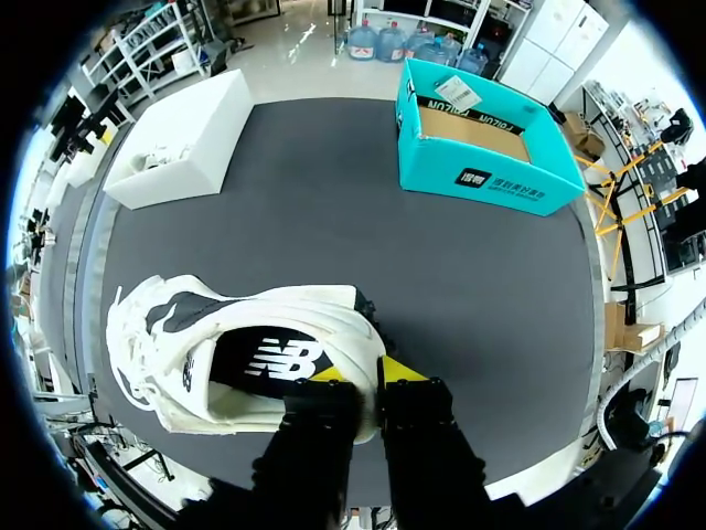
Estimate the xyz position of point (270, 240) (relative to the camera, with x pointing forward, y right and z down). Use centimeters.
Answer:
(39.9, -18.2, -5.8)

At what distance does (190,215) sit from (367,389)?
531 mm

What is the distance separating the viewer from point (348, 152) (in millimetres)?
448

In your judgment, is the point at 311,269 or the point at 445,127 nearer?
the point at 311,269

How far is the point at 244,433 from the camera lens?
32.1 centimetres

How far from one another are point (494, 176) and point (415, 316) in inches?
11.60

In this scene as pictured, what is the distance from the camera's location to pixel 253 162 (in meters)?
0.43

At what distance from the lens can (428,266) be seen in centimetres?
41.2

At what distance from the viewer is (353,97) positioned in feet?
1.61

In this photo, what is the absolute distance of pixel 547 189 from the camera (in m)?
0.35

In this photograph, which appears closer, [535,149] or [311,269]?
[311,269]

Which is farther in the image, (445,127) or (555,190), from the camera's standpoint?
(445,127)

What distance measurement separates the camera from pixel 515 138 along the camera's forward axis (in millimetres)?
509

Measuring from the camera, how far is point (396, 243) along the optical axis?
41.5 centimetres

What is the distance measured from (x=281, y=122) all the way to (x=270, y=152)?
4.23 inches

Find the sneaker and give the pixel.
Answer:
(221, 354)

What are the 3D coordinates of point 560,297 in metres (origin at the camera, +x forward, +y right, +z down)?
(0.427, 0.474, 0.064)

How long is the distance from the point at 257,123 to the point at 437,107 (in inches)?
18.53
